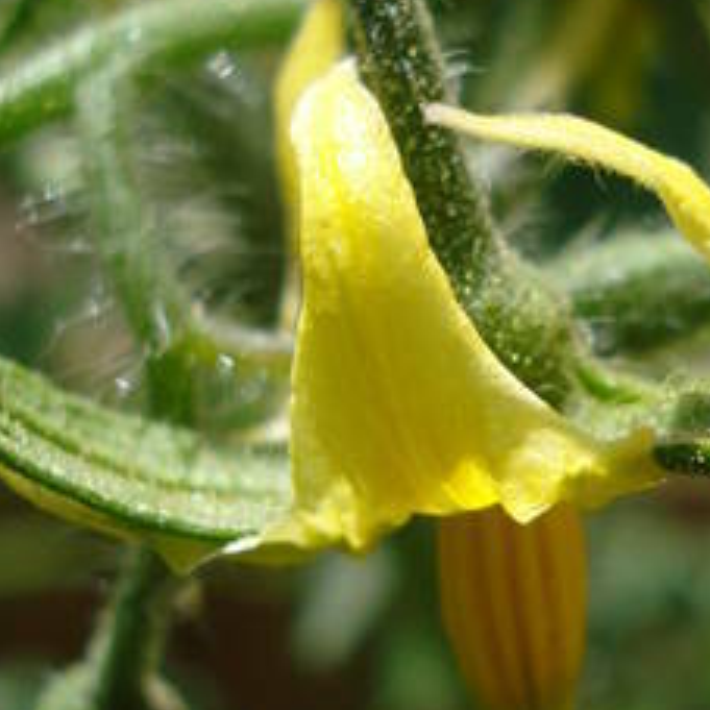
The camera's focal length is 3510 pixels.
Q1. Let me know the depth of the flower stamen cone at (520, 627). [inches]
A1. 3.4 in.

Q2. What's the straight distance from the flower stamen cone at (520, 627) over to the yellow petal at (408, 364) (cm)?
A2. 1.1 cm.

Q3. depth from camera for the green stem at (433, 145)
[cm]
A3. 8.5 cm.

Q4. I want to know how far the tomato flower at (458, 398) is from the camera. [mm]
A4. 80 mm.

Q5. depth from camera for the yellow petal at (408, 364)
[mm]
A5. 79 mm.

